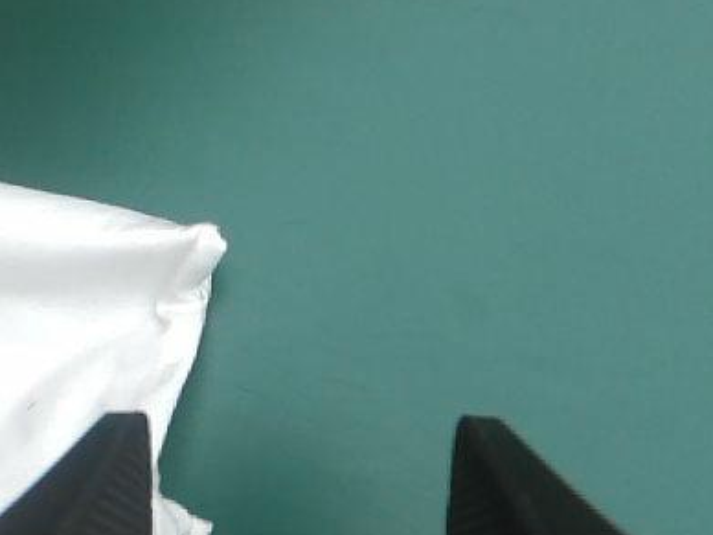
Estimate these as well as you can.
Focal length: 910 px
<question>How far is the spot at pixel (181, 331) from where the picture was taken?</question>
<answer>0.279 metres</answer>
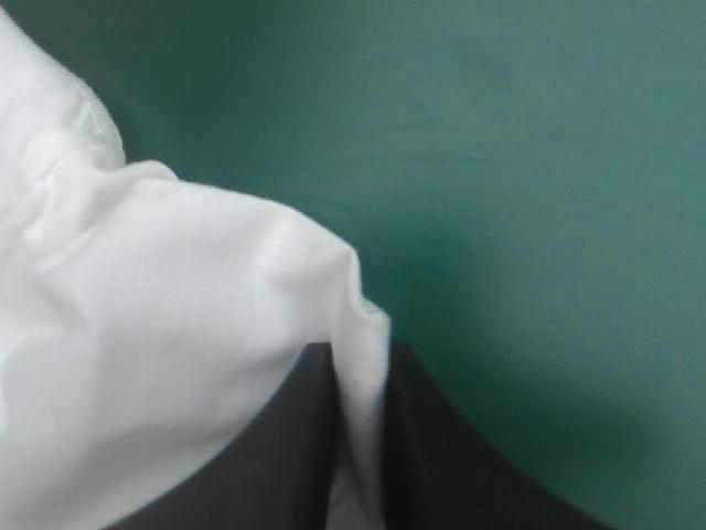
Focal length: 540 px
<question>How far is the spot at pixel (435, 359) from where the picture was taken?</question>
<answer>0.130 metres</answer>
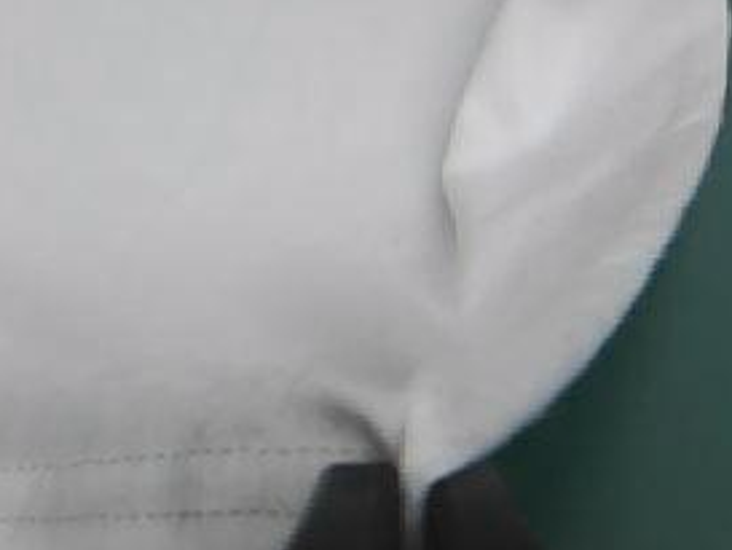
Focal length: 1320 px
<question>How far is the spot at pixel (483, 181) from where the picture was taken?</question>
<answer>0.334 metres</answer>
